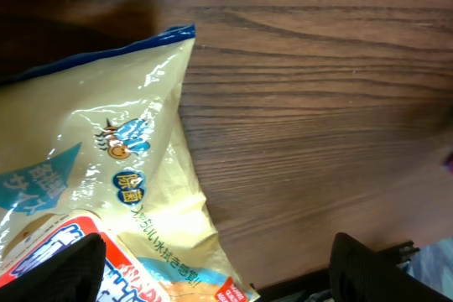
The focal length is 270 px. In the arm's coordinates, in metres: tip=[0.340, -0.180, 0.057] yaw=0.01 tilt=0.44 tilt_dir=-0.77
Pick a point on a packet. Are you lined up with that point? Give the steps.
Packet: at (66, 155)
Spot straight below the gripper: (172, 140)
Offset right in the image ≈ -0.042 m
Offset up in the image ≈ 0.020 m (measured parallel to the ground, though from here the point appears below the landing spot)
Image right, in the arm's axes = (cos(yaw), sin(yaw)) = (cos(0.01), sin(0.01)) = (1.000, 0.010)
Image up, in the arm's axes = (-sin(yaw), cos(yaw)) = (-0.010, 1.000)
Move = offset right × image right + offset up × image up = -0.042 × (1.000, 0.010) + 0.020 × (-0.010, 1.000) = (-0.042, 0.020) m
Goal = tip + move = (0.340, -0.180) + (-0.042, 0.020) = (0.298, -0.160) m
Length of the move = √((-0.042)² + 0.020²) = 0.047 m
Lined up (within 0.02 m)? 0.047 ≥ 0.02, so no
